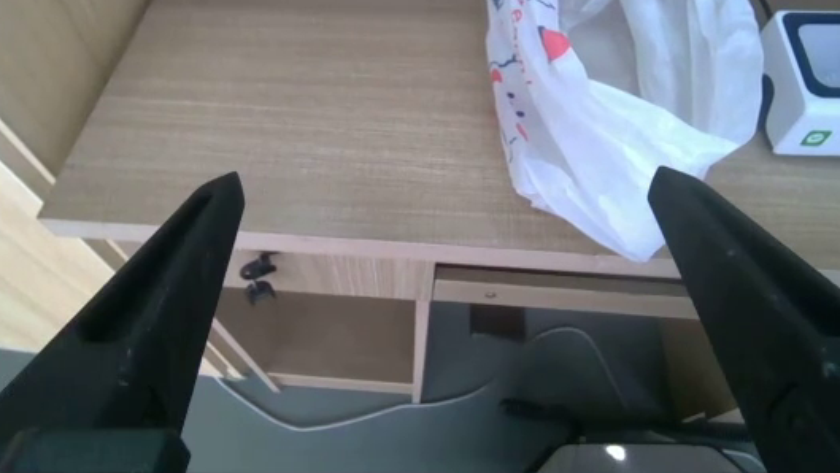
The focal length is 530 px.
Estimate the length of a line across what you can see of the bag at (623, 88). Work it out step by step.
Physical span: about 18.8 cm
Opposite edges: (494, 88), (759, 88)
Span in the image = 759 - 494 = 265 px
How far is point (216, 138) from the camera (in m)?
0.446
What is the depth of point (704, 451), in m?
0.938
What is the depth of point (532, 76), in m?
0.368
